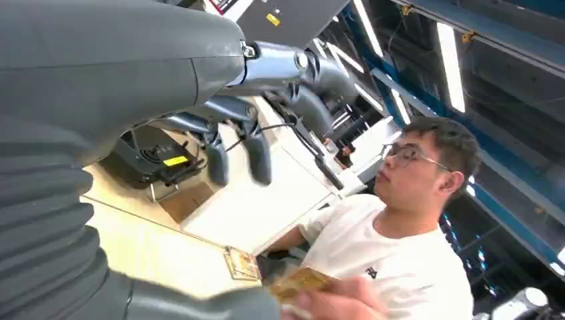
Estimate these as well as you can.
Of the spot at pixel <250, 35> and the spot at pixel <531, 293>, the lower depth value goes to the spot at pixel <250, 35>.
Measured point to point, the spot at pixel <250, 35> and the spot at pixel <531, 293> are 1839 mm apart.
